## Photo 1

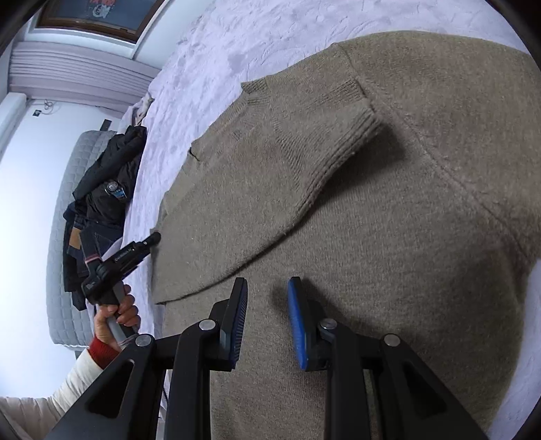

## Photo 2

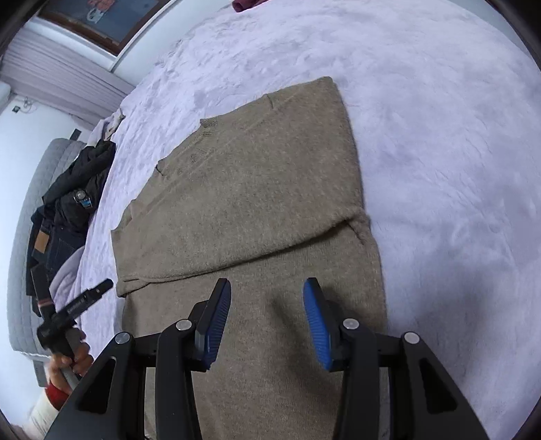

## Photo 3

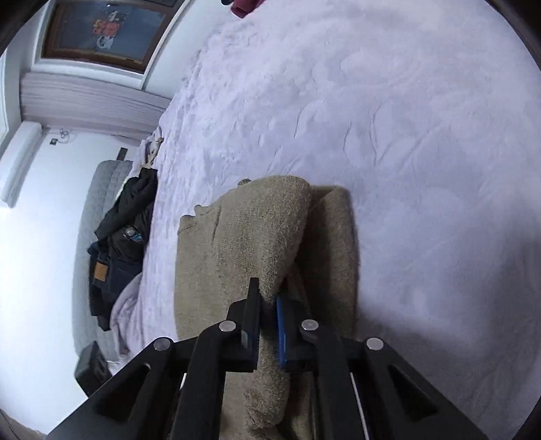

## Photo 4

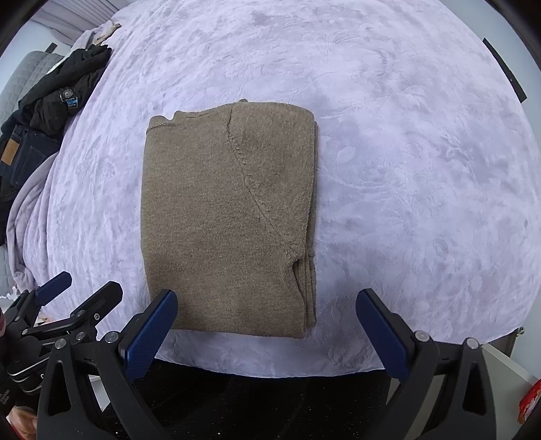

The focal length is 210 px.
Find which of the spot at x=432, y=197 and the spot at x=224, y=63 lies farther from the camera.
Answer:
The spot at x=224, y=63 lies farther out.
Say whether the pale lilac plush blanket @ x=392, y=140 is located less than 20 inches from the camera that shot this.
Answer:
Yes
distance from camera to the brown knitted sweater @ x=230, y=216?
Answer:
Depth: 8.3 inches.
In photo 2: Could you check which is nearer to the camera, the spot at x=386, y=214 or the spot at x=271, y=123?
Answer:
The spot at x=386, y=214, it seems.
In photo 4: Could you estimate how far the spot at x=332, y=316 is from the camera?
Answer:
Roughly 8.4 inches.
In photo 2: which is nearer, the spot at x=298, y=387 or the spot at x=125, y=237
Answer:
The closer one is the spot at x=298, y=387.
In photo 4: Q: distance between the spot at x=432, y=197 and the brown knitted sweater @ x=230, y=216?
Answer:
It comes to 9.2 inches.
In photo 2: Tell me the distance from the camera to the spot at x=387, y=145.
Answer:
About 5.5 inches from the camera.
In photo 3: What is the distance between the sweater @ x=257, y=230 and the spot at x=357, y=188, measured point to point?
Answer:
About 2.9 inches.
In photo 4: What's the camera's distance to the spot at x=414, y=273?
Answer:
It's 7.6 inches away.
